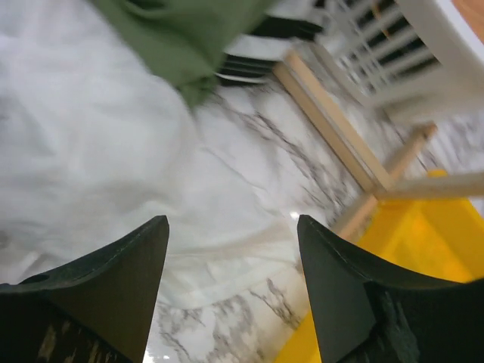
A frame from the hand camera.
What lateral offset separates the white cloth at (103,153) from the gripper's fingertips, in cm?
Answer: Left 9.9 cm
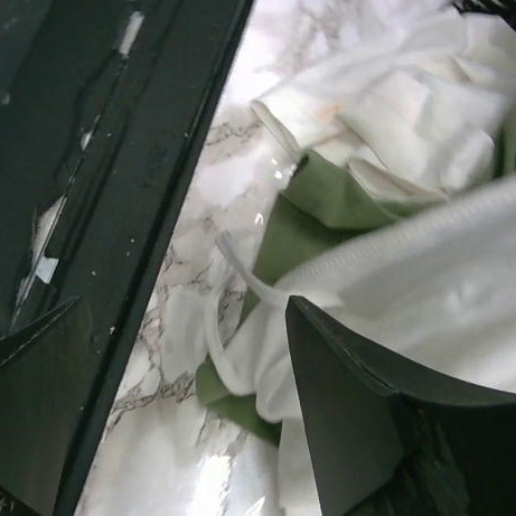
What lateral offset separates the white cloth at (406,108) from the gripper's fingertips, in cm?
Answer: Right 13.3 cm
